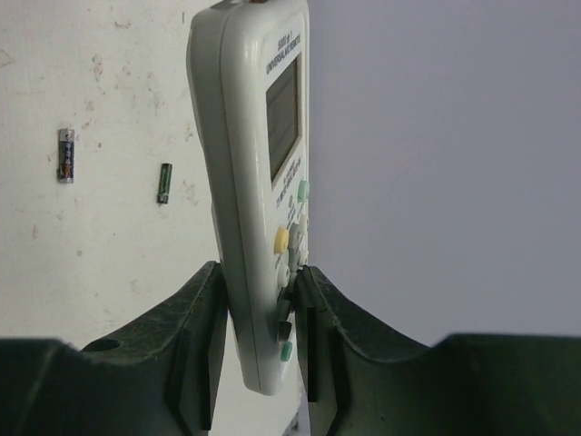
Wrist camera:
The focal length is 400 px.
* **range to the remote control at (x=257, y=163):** 8.5 centimetres
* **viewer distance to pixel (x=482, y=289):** 70.5 centimetres
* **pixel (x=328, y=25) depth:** 76.4 centimetres
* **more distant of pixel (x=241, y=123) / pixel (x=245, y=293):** pixel (x=245, y=293)
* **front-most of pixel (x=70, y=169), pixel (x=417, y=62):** pixel (x=70, y=169)
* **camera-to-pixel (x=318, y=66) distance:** 78.4 centimetres
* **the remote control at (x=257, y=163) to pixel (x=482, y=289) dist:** 72.1 centimetres
